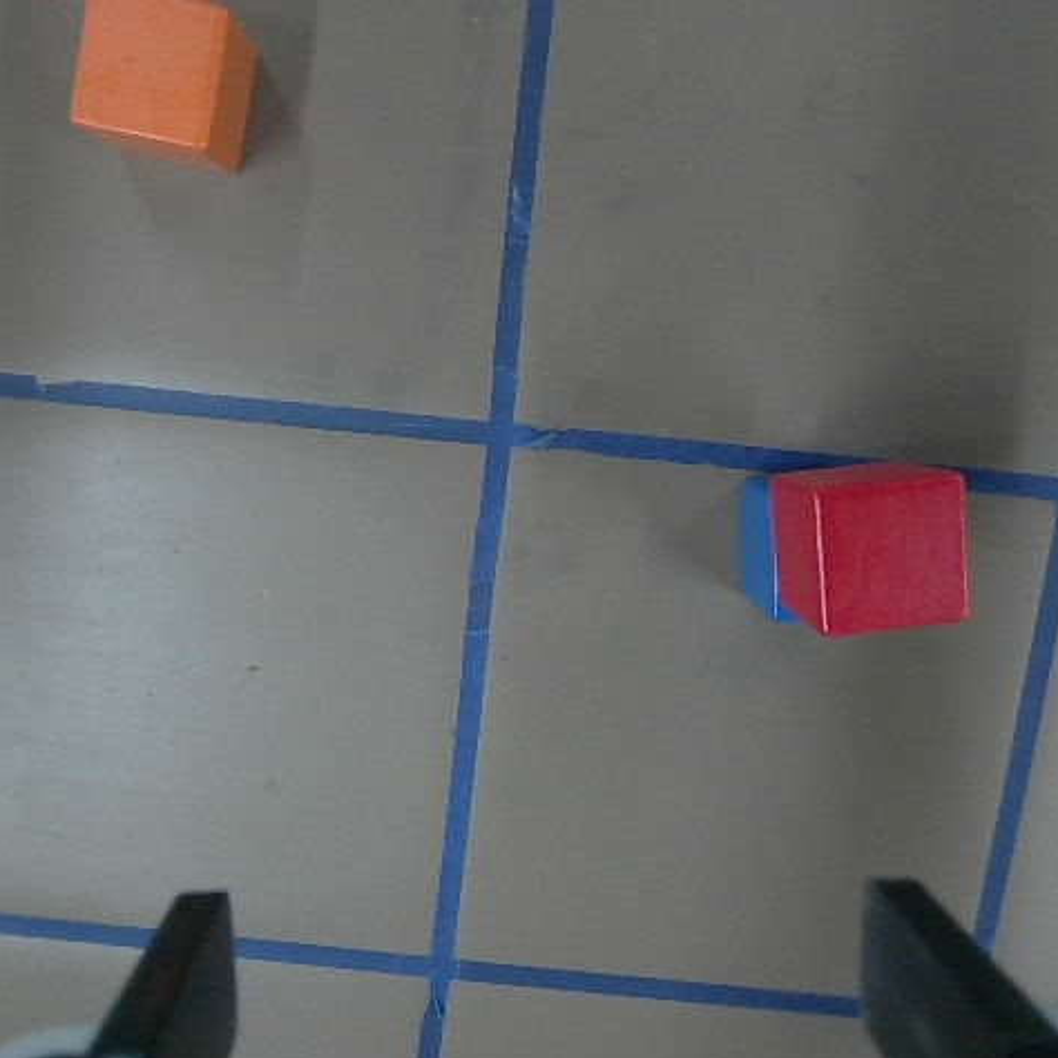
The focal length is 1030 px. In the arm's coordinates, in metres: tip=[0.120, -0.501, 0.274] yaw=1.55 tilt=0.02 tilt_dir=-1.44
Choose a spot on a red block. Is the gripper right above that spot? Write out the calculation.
Red block: at (869, 541)
Going straight down, the gripper lands at: (507, 610)
Offset right in the image ≈ 0.115 m
Offset up in the image ≈ 0.037 m
Image right, in the arm's axes = (cos(yaw), sin(yaw)) = (cos(1.55), sin(1.55)) = (0.021, 1.000)
Image up, in the arm's axes = (-sin(yaw), cos(yaw)) = (-1.000, 0.021)
Move = offset right * image right + offset up * image up = 0.115 * (0.021, 1.000) + 0.037 * (-1.000, 0.021) = (-0.035, 0.116) m
Target = tip + move = (0.120, -0.501) + (-0.035, 0.116) = (0.085, -0.385) m
Distance to move = sqrt((-0.035)^2 + 0.116^2) = 0.121 m
Lined up (within 0.02 m)? 0.121 >= 0.02, so no
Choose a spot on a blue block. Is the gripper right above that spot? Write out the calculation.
Blue block: at (755, 530)
Going straight down, the gripper lands at: (507, 610)
Offset right in the image ≈ 0.097 m
Offset up in the image ≈ 0.035 m
Image right, in the arm's axes = (cos(yaw), sin(yaw)) = (cos(1.55), sin(1.55)) = (0.021, 1.000)
Image up, in the arm's axes = (-sin(yaw), cos(yaw)) = (-1.000, 0.021)
Move = offset right * image right + offset up * image up = 0.097 * (0.021, 1.000) + 0.035 * (-1.000, 0.021) = (-0.033, 0.098) m
Target = tip + move = (0.120, -0.501) + (-0.033, 0.098) = (0.087, -0.403) m
Distance to move = sqrt((-0.033)^2 + 0.098^2) = 0.103 m
Lined up (within 0.02 m)? 0.103 >= 0.02, so no
